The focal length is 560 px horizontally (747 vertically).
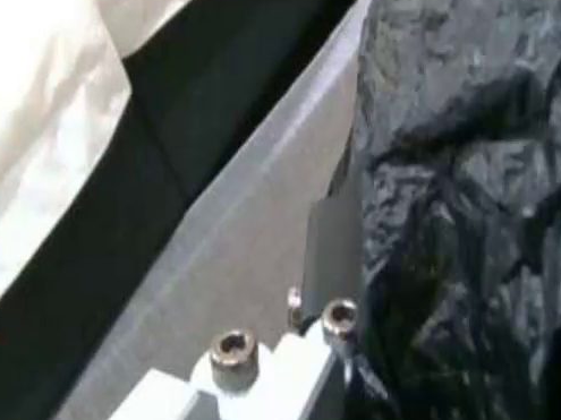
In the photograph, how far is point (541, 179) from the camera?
7.9cm

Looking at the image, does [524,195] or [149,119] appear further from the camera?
[149,119]

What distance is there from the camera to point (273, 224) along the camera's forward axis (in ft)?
1.869

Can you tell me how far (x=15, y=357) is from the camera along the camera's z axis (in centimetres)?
42.2

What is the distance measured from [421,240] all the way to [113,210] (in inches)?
16.48

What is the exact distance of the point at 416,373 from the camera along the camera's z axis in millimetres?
88

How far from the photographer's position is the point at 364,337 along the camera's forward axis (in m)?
0.094

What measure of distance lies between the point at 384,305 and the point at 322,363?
1.3 cm

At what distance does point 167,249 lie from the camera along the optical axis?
20.39 inches

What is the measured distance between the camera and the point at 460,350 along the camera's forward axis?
0.083m

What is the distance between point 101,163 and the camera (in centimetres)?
46.7

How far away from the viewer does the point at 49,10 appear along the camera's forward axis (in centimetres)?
35.1

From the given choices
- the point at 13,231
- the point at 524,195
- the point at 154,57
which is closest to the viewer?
the point at 524,195

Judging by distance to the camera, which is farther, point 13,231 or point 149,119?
point 149,119

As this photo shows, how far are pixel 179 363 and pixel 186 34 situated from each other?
0.225m

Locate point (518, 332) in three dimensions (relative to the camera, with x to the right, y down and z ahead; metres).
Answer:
(0.035, 0.013, 0.077)

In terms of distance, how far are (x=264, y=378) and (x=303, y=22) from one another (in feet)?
1.849

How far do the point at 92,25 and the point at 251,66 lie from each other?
21.8 cm

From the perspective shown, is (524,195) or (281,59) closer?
(524,195)

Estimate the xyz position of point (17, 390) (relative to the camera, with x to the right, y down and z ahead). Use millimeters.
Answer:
(-190, 98, 427)

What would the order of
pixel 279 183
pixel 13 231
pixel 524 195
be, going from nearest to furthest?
pixel 524 195, pixel 13 231, pixel 279 183

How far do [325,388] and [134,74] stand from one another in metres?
0.430

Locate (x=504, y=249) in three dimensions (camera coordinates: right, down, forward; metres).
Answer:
(0.034, 0.005, 0.080)
